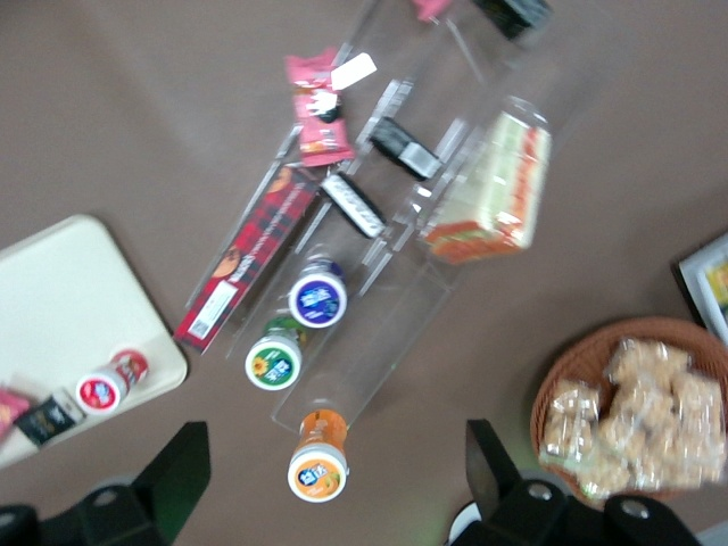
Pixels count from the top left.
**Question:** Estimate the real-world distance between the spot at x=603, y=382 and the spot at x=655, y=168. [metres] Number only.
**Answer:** 0.302

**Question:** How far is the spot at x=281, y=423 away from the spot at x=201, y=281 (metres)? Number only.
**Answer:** 0.241

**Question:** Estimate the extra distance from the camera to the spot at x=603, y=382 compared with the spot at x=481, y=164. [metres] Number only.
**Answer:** 0.245

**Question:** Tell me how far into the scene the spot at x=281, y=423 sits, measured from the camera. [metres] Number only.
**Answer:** 0.651

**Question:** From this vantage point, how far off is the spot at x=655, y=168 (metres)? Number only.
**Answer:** 0.572

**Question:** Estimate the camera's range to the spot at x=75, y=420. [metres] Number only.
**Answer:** 0.616

